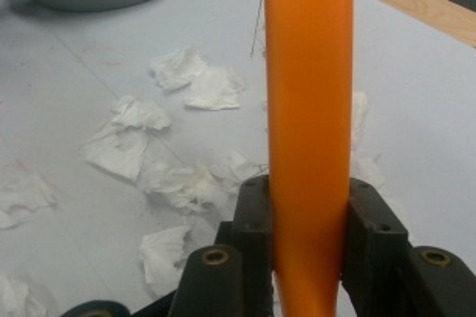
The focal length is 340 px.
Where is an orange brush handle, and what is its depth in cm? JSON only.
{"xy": [308, 25], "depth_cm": 7.8}
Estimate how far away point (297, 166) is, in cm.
8.6
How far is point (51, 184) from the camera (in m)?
0.248
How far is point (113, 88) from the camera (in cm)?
30.5
